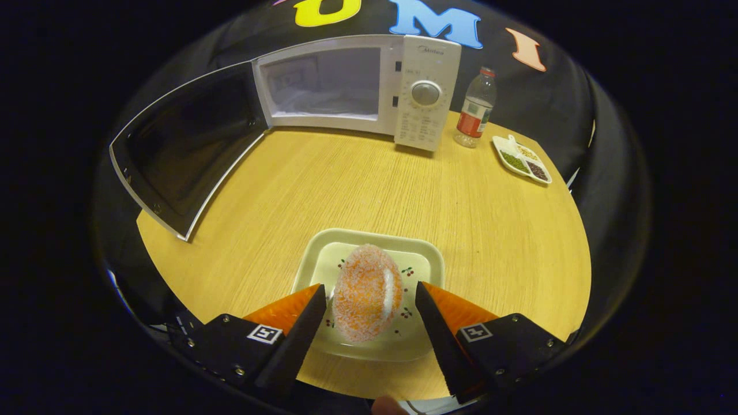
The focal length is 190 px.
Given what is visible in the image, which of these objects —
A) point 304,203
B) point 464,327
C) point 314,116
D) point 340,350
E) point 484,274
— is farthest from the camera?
point 314,116

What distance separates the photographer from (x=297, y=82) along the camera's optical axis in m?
0.300

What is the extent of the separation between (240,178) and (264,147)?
0.338 ft

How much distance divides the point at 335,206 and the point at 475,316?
0.208 m

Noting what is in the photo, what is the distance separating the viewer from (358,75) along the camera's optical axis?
0.266 m

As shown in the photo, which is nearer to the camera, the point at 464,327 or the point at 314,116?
the point at 464,327

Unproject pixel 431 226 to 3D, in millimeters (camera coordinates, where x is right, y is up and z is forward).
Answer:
(77, -21, 222)

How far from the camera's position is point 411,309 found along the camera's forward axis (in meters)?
0.162

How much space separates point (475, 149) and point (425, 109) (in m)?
0.185

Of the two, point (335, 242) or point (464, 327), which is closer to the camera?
point (464, 327)

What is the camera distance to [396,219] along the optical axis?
0.228m

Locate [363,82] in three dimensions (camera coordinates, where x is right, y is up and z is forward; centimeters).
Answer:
(-1.3, 28.9, 27.7)

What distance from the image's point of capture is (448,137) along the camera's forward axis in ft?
1.173

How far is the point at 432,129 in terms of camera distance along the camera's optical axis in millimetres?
253

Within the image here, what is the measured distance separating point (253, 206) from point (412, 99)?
11.61 inches

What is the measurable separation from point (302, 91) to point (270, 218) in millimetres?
339

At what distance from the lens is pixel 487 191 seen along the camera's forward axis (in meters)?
0.261

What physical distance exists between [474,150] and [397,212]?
0.260 meters

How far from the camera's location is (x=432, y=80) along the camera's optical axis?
7.18 inches

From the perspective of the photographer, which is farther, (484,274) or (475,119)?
(475,119)

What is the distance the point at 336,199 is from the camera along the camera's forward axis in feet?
0.806

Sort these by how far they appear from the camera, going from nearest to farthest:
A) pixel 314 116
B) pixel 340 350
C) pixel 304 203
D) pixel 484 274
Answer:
pixel 340 350 → pixel 484 274 → pixel 304 203 → pixel 314 116

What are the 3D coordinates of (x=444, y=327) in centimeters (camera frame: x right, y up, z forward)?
(4.3, -7.5, 8.0)
